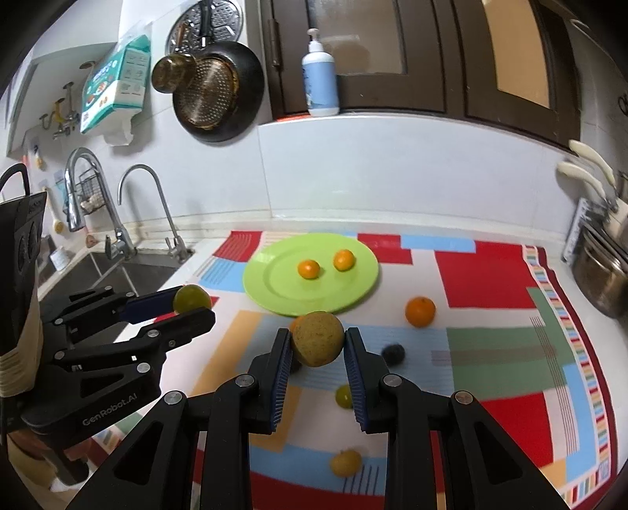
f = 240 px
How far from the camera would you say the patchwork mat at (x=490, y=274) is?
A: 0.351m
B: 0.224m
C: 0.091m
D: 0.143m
A
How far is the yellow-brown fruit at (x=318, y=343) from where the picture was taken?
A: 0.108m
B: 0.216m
A
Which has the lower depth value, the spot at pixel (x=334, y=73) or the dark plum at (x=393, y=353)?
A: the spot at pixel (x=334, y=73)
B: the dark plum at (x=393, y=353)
B
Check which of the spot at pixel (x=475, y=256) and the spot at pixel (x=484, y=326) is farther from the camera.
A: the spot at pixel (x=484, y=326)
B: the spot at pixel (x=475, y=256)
B
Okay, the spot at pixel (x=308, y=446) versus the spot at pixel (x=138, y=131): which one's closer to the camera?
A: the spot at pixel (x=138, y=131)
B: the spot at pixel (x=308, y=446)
B
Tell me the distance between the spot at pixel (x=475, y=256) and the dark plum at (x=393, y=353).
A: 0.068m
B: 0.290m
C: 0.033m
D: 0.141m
B
